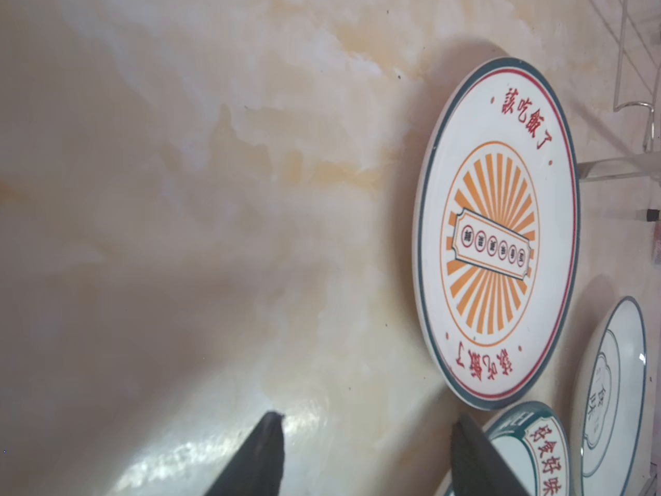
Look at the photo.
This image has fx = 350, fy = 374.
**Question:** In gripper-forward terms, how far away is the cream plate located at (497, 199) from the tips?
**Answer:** About 13.5 centimetres.

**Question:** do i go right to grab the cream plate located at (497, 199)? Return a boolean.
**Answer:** true

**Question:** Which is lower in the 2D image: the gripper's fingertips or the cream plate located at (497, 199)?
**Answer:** The gripper's fingertips.

